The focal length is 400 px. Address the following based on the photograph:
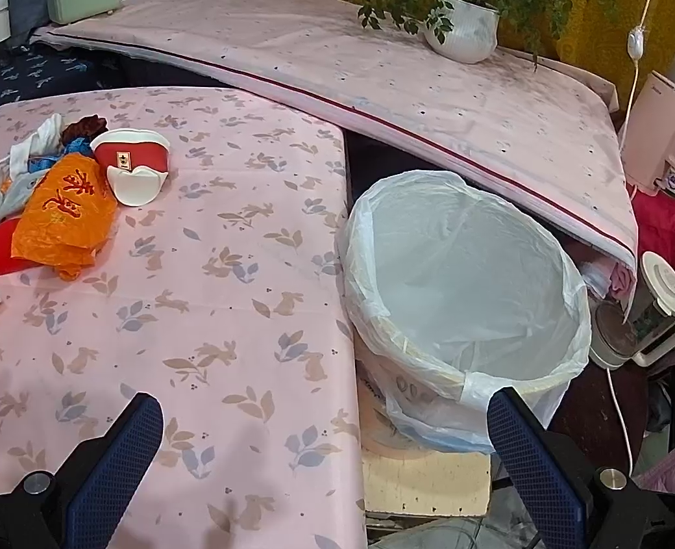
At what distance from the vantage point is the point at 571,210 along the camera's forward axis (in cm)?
42.1

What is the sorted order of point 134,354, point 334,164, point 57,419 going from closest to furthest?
1. point 57,419
2. point 134,354
3. point 334,164

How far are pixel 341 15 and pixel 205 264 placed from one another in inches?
33.24

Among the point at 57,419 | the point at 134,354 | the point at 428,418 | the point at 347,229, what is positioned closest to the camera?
the point at 57,419

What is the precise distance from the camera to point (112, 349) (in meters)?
0.257

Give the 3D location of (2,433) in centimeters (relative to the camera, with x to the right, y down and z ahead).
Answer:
(-23.5, 11.0, 19.2)

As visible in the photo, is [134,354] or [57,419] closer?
[57,419]

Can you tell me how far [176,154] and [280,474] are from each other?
0.361 meters

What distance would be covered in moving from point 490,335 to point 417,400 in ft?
0.710

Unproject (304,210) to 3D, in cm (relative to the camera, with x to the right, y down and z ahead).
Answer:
(-3.1, -6.1, 38.1)

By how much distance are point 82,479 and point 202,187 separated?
0.360m

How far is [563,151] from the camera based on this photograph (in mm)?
545

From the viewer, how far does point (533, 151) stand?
1.647 ft

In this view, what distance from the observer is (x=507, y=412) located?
94 mm

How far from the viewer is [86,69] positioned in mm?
686

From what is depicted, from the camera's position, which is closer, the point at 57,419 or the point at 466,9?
the point at 57,419

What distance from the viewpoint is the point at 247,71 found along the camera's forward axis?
0.535 meters

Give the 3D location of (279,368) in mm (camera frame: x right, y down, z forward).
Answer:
(-40, 64, 271)

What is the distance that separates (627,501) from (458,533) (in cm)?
100.2

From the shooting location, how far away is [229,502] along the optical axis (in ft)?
0.673

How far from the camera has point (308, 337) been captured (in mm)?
290

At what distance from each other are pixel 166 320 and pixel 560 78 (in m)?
1.006

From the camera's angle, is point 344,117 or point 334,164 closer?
point 334,164
